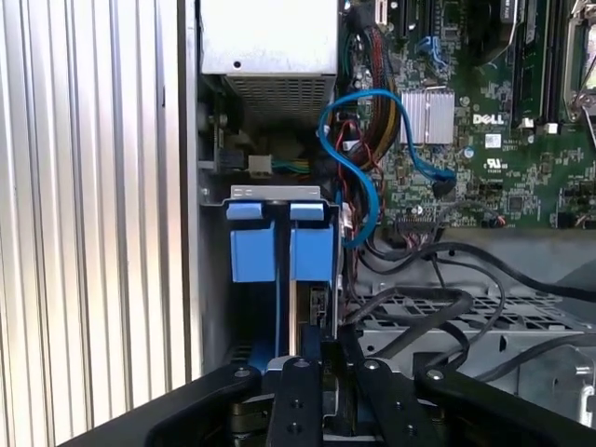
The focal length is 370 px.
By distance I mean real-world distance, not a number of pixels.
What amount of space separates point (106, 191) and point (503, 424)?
344 mm

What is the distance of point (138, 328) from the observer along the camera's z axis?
1.133 feet

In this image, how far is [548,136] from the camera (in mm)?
310

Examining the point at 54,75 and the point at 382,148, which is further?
the point at 54,75

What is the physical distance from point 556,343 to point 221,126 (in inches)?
9.00

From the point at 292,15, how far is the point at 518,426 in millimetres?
171

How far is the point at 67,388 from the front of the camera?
1.143 ft

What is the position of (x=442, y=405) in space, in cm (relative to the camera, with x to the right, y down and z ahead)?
(3.7, 4.5, 9.4)

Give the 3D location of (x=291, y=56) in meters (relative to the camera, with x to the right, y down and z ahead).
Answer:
(-0.003, -0.078, 0.166)

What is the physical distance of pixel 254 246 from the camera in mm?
184

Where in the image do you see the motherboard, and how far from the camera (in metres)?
[494, 140], 0.310 metres

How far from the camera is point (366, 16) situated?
241 mm

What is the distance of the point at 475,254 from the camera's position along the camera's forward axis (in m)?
0.33

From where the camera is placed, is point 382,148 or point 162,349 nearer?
point 382,148

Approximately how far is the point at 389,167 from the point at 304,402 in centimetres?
25.5

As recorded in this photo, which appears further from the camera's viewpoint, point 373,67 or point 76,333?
point 76,333

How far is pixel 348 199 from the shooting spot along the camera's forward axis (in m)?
0.27

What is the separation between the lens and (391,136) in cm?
25.1

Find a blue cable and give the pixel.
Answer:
(358,171)
